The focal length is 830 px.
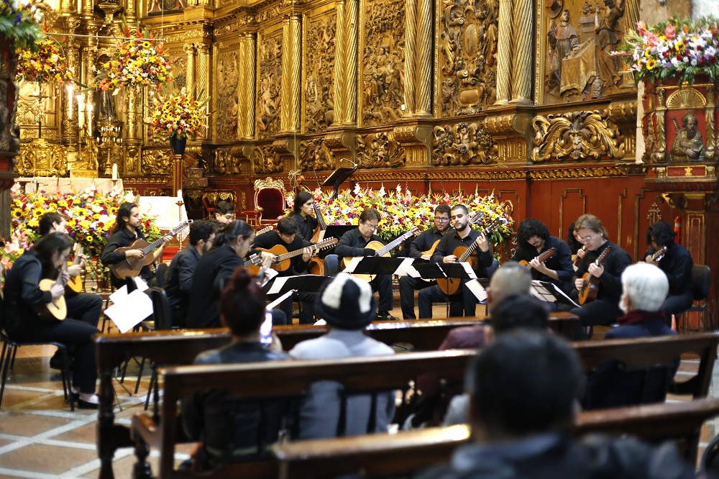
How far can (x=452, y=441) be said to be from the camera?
238cm

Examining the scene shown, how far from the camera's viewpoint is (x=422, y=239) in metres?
9.76

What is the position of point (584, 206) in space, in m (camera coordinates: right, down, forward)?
(3.09, -0.45, 11.45)

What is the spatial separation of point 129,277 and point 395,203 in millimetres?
4748

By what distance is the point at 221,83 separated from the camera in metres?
21.8

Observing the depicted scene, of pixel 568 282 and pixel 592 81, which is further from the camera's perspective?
pixel 592 81

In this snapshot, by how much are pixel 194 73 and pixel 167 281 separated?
16.1 metres

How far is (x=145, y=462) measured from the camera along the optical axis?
429cm

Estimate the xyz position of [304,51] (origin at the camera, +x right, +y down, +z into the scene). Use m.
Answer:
(-1.23, -4.21, 18.64)

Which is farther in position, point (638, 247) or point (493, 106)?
point (493, 106)

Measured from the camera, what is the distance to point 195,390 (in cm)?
324

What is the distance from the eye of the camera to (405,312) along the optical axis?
9.34 meters

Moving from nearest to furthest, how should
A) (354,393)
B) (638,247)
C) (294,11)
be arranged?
(354,393) < (638,247) < (294,11)

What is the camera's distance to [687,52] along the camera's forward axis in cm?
789

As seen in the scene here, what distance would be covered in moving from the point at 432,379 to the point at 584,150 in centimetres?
813

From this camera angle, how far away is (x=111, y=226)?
9.12m

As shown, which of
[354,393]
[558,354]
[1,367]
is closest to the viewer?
[558,354]

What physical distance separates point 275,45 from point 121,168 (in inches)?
215

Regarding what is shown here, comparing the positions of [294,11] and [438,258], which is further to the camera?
[294,11]

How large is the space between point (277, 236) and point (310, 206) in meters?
1.35

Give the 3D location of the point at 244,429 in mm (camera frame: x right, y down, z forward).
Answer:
(-477, 792, 3465)

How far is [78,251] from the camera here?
6914mm

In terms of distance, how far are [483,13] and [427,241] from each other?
5.24 m
